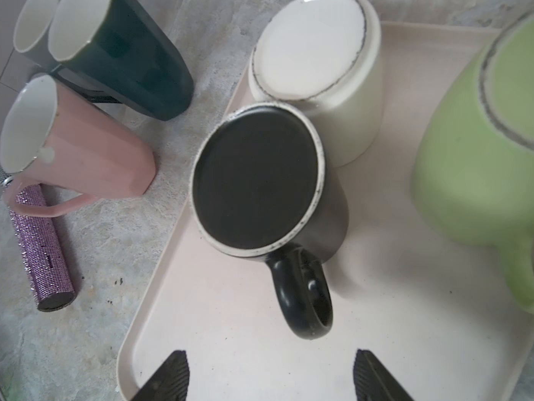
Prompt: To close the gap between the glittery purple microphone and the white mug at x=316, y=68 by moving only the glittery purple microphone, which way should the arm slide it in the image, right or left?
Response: right

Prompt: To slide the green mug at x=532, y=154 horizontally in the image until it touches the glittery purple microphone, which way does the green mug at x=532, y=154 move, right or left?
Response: left

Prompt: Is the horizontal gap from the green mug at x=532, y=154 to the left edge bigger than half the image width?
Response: yes

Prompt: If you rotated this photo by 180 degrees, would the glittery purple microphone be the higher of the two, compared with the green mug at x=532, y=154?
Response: yes

